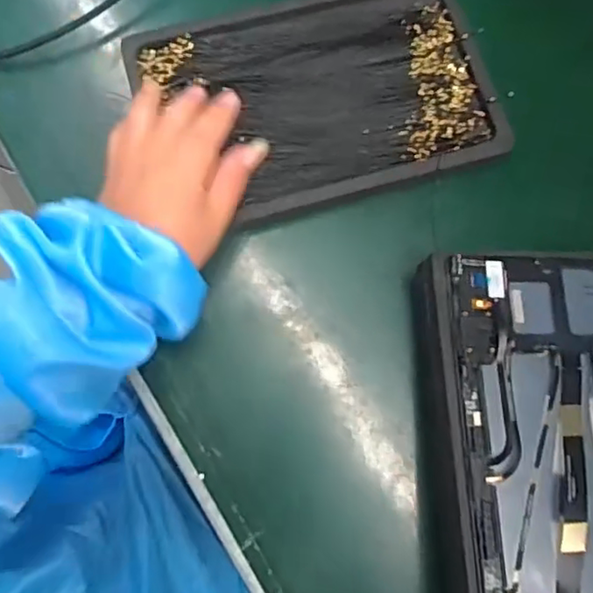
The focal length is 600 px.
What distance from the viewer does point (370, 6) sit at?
438mm

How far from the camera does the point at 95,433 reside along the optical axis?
1.777ft

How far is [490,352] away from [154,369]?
21.1cm

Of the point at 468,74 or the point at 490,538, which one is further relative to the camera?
the point at 468,74

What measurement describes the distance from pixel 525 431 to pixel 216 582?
0.204m

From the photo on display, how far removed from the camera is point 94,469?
1.756ft

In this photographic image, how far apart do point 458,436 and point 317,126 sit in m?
0.224

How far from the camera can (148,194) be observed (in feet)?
1.078

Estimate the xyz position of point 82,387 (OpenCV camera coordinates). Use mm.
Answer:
(-116, 48, 328)

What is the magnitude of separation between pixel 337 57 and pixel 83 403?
0.289 m

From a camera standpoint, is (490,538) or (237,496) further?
(237,496)

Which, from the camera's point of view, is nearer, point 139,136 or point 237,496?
point 139,136

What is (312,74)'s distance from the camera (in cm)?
42.3

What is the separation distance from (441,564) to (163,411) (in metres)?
0.191

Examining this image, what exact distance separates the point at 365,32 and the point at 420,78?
2.17 inches

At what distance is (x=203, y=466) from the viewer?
39.2 cm

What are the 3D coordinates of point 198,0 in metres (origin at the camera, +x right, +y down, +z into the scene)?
(-0.082, -0.249, 0.486)

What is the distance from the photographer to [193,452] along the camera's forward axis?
15.48 inches

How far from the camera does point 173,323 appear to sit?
335mm

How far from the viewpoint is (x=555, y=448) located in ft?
1.179

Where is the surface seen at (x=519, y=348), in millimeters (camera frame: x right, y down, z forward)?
(134, 30, 369)
